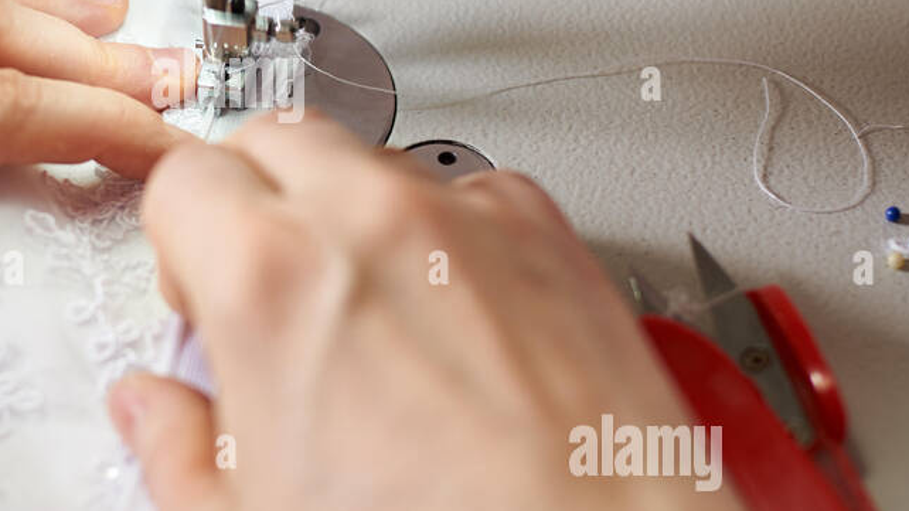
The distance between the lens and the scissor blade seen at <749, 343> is 378 mm.
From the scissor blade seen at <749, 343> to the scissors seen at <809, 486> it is 36 mm.
